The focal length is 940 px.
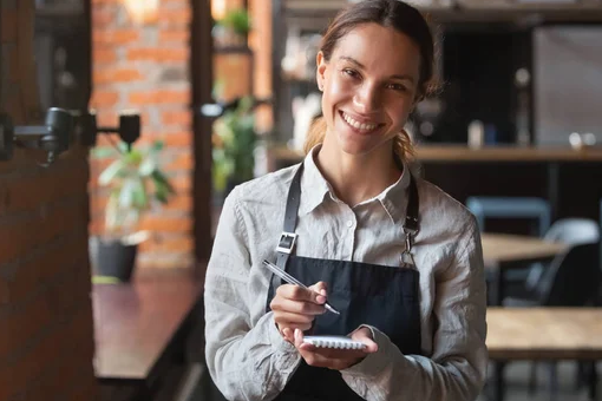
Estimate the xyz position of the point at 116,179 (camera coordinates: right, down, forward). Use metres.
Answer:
(-0.77, -0.09, 3.90)

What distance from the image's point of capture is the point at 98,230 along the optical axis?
160 inches

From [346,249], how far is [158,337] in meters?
1.37

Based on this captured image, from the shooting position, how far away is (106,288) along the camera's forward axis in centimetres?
346

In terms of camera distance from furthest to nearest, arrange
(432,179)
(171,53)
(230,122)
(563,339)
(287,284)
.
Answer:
(432,179)
(230,122)
(171,53)
(563,339)
(287,284)

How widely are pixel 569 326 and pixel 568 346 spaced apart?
261mm

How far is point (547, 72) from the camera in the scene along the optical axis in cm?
836

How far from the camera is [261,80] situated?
31.2 feet

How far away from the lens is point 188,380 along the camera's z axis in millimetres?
3296

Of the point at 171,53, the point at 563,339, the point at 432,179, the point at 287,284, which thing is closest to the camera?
the point at 287,284

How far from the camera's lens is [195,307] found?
11.1 feet

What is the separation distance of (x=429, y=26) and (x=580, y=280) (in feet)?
10.1

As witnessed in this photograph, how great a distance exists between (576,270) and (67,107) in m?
2.90

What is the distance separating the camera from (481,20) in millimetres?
8154

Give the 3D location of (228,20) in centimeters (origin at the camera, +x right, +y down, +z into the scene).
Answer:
(-50, -123, 641)

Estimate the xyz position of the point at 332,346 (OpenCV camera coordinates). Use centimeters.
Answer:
(4, 19, 124)

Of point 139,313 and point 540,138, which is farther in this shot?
point 540,138

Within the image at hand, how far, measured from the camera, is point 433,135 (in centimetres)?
827

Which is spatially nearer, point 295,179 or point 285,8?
point 295,179

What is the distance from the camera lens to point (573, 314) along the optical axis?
120 inches

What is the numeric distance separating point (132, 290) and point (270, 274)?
2.09 meters

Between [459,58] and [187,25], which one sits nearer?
[187,25]

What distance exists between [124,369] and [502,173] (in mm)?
5425
